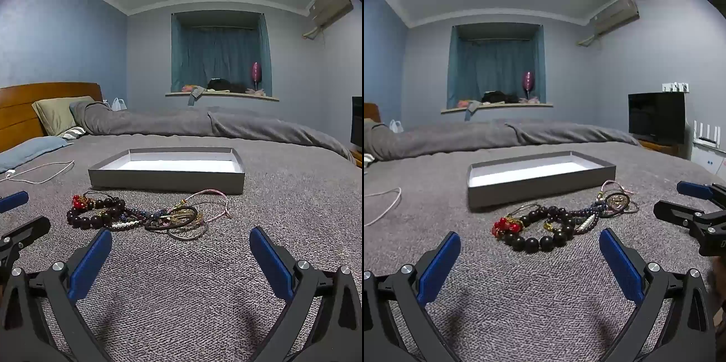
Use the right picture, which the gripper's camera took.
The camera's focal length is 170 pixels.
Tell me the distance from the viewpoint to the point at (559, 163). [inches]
20 in.
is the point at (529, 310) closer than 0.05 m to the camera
Nope.
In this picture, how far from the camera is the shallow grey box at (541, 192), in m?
0.29 m.
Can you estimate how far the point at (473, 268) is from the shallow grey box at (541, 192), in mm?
176 mm.
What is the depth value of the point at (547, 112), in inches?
95 in.
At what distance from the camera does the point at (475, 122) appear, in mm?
1282 mm.
